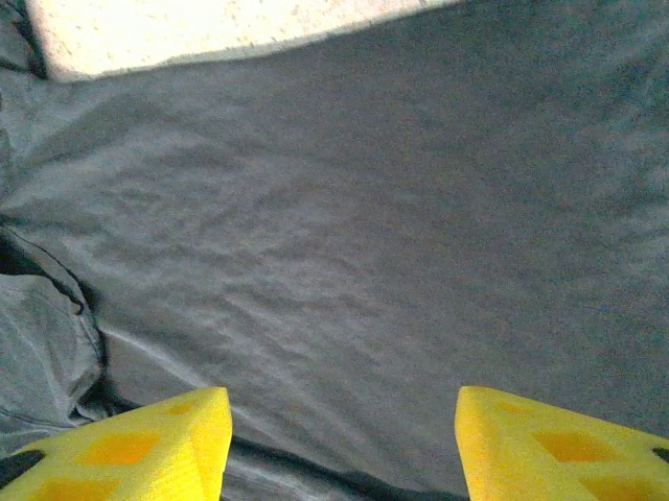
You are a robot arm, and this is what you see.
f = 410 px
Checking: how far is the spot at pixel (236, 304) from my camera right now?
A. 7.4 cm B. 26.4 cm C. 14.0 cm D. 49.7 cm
B. 26.4 cm
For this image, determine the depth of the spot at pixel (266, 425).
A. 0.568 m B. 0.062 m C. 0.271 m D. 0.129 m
C. 0.271 m
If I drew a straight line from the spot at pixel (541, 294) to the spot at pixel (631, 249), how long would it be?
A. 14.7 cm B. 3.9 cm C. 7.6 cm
B. 3.9 cm
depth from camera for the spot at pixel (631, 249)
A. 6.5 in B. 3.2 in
A. 6.5 in
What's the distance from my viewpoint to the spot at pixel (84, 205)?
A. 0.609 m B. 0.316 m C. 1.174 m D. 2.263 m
B. 0.316 m
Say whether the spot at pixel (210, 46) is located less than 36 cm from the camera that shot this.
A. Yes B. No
A. Yes
